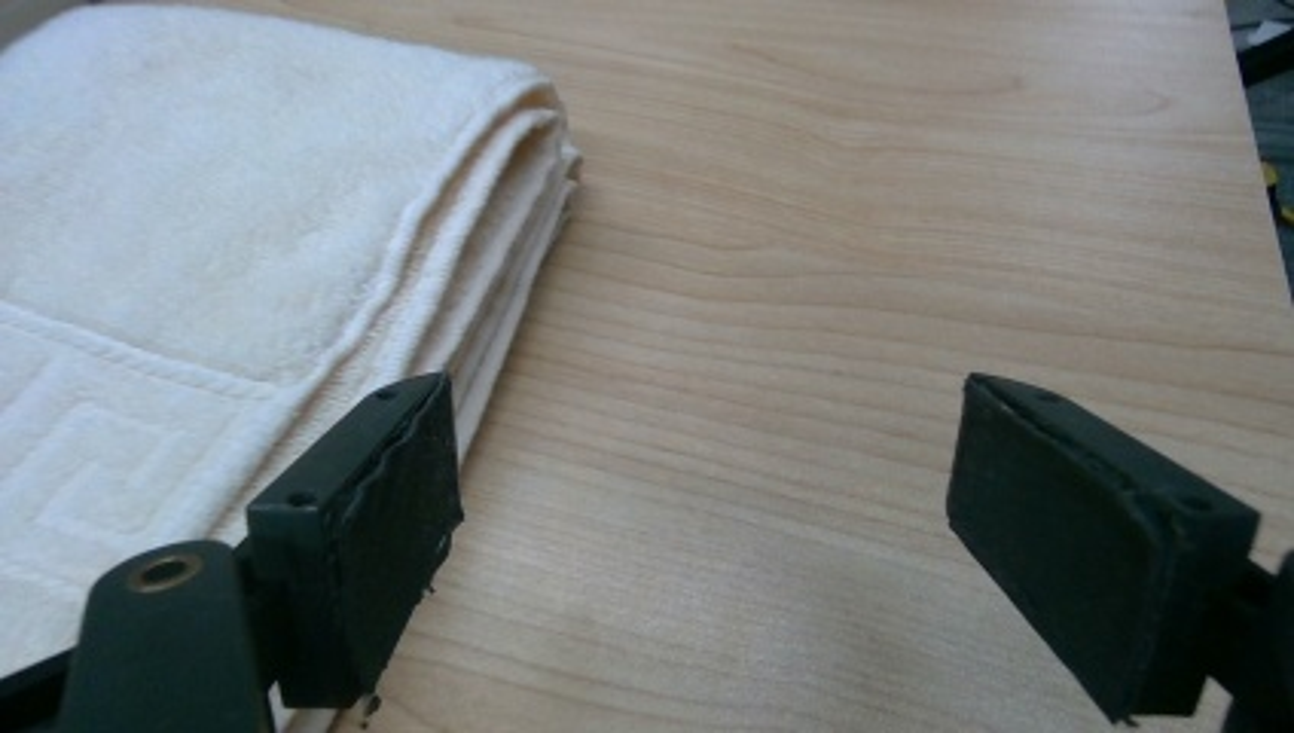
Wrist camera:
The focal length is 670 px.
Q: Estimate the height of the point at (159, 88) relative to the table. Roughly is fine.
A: The point at (159, 88) is 5 centimetres above the table.
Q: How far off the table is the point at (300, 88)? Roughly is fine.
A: Relative to the table, the height of the point at (300, 88) is 5 centimetres.
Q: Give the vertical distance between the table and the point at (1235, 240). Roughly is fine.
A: Measured up from the table, the point at (1235, 240) is at 0 centimetres.
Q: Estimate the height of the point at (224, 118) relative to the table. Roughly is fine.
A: Measured up from the table, the point at (224, 118) is at 5 centimetres.
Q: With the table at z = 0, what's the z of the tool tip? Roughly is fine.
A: To bring its tips level with the table, the hand must descend 4 centimetres.
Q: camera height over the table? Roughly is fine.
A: The lens's height over the table is 14 centimetres.
